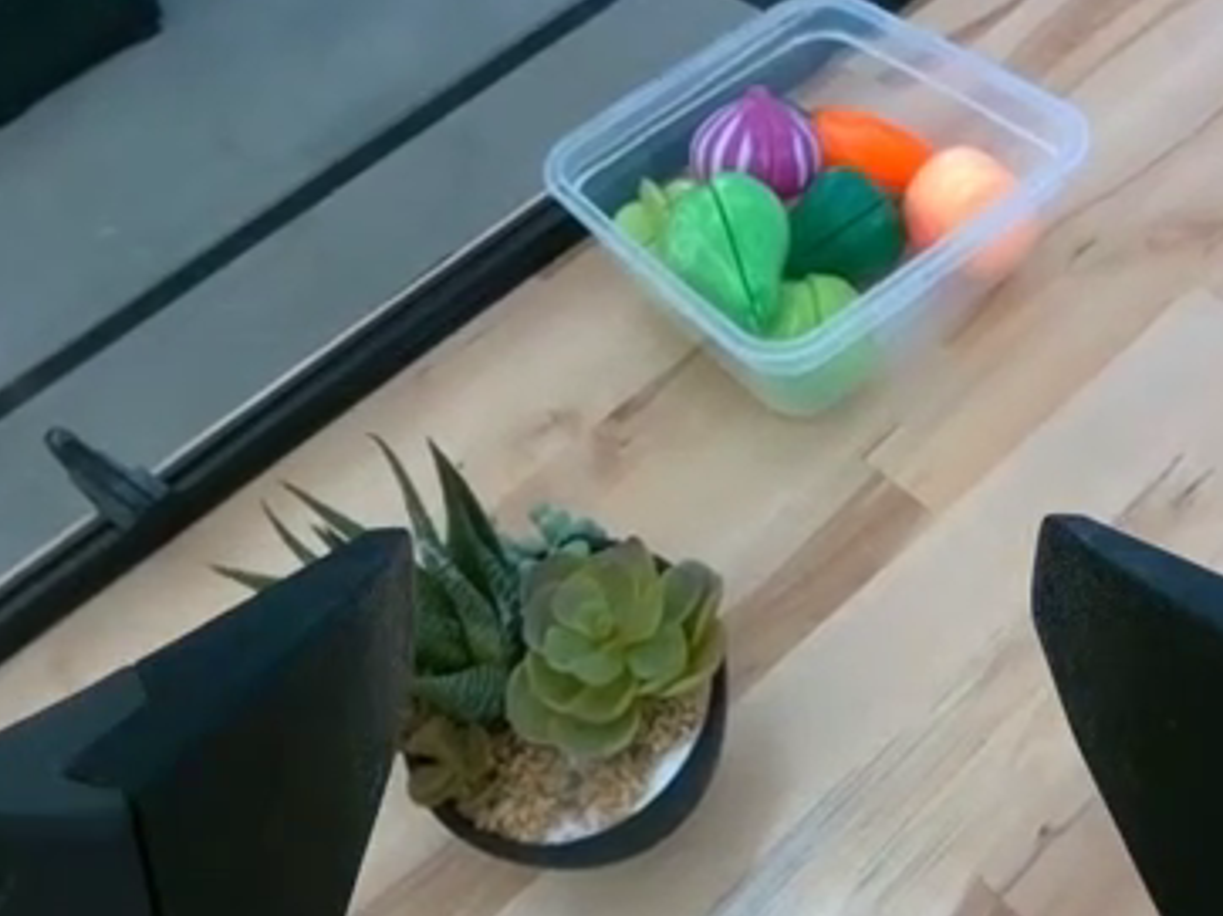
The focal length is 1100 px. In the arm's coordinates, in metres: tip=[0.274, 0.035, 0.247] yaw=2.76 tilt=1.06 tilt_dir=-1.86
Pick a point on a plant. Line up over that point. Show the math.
Plant: at (559, 674)
Where the gripper would land: below the picture
Gap right in the picture ≈ -0.061 m
Gap up in the picture ≈ 0.082 m
Picture right, in the arm's axes = (cos(yaw), sin(yaw)) = (cos(2.76), sin(2.76)) = (-0.928, 0.372)
Picture up, in the arm's axes = (-sin(yaw), cos(yaw)) = (-0.372, -0.928)
Move = gap right × picture right + gap up × picture up = -0.061 × (-0.928, 0.372) + 0.082 × (-0.372, -0.928) = (0.026, -0.099) m
Goal = tip + move = (0.274, 0.035) + (0.026, -0.099) = (0.300, -0.064) m
Length of the move = √(0.026² + (-0.099)²) = 0.102 m
Lined up before moving (within 0.02 m)? 0.102 ≥ 0.02, so no
